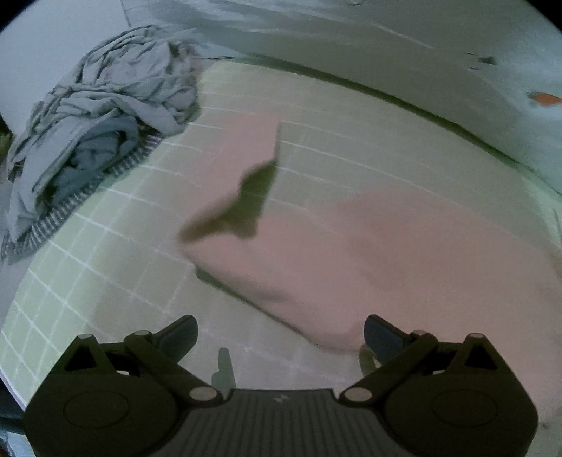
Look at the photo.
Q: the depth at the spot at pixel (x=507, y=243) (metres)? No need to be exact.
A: 0.25
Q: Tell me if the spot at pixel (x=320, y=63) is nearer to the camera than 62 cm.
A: yes
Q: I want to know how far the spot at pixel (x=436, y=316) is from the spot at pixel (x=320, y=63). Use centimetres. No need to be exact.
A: 42
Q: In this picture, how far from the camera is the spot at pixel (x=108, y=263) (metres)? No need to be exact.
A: 0.22
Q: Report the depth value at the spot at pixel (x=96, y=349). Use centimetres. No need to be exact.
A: 7
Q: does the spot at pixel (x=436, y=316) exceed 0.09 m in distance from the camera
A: yes
